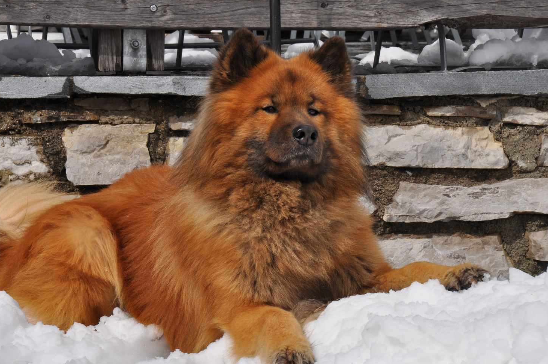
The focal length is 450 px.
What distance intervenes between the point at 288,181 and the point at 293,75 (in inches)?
19.6

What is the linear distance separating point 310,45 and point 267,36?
0.51 meters

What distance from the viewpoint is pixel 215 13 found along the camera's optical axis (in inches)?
108

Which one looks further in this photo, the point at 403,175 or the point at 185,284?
the point at 403,175

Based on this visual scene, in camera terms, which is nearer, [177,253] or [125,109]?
[177,253]

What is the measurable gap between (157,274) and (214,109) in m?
0.82

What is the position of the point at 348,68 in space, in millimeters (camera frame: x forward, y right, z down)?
(2278, 377, -574)

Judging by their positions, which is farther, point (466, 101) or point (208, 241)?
point (466, 101)

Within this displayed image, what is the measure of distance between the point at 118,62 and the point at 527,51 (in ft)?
8.51

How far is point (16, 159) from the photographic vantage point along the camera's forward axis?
2.87 m

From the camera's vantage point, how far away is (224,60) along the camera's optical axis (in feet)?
6.83

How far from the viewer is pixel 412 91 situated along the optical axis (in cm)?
277

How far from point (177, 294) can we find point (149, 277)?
0.19 metres

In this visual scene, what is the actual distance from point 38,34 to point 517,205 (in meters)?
5.51

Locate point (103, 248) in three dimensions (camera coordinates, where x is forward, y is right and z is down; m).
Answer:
(2.14, -0.80, 0.31)

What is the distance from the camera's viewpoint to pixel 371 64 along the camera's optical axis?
137 inches

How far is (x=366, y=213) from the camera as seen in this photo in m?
2.29

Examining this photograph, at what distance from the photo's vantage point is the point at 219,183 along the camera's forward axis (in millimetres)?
1999

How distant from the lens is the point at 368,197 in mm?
2324

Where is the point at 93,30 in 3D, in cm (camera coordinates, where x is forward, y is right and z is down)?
(297, -118, -99)

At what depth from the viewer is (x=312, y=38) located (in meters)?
4.70
